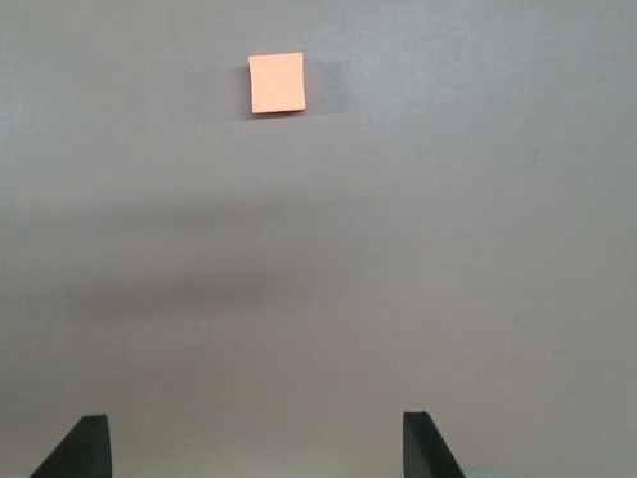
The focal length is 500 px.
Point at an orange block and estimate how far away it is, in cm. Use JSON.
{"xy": [277, 75], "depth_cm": 55.1}
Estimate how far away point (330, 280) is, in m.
0.647
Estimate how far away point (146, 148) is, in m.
0.617
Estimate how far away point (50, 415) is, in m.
0.707
